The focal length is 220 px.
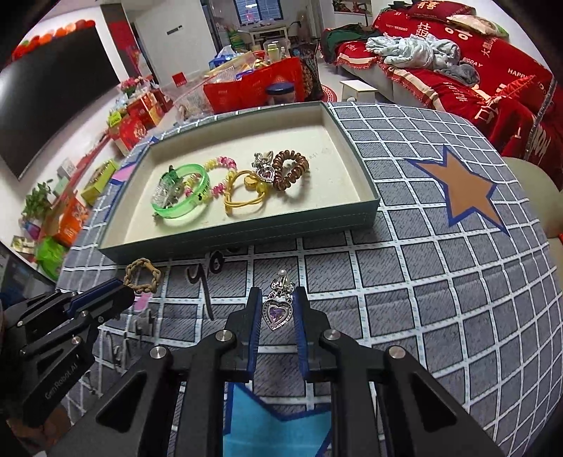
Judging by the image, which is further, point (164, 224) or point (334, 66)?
point (334, 66)

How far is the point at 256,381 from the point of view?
13.1cm

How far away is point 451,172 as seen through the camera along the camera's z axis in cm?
20.1

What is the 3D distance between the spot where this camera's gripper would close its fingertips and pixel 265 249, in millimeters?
67

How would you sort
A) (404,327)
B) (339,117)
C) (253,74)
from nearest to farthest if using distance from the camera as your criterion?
1. (404,327)
2. (339,117)
3. (253,74)

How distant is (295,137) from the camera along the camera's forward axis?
0.27 m

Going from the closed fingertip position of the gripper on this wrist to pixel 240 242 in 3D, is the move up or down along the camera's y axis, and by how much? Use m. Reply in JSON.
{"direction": "up", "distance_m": 0.035}

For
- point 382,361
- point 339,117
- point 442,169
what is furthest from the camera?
point 339,117

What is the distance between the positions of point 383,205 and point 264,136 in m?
0.20

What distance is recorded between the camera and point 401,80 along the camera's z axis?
0.85 m

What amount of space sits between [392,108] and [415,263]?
30.2cm

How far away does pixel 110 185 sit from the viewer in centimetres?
32.6

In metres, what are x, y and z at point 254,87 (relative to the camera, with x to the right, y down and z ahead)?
(-0.066, -0.479, 0.554)

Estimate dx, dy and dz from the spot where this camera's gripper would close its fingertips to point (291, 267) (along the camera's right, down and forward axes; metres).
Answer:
(0.012, -0.014, 0.046)

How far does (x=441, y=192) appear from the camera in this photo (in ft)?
0.62

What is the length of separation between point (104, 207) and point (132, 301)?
26.1 cm

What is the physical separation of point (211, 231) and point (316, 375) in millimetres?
137

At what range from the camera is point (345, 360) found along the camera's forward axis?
2.41 inches

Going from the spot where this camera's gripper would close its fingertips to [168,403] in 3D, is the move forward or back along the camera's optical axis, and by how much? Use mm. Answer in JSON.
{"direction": "back", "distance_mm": 79}

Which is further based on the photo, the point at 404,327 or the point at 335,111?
the point at 335,111

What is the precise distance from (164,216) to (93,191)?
168.2 cm

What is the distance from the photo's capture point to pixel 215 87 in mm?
562

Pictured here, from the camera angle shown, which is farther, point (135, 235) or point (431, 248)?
point (135, 235)

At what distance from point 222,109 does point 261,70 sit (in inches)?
7.45

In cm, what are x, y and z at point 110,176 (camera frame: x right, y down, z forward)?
(-136.5, -52.7, 134.6)

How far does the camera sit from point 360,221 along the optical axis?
17.3 centimetres

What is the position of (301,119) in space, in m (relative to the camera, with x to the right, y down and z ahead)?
(0.038, -0.179, 0.284)
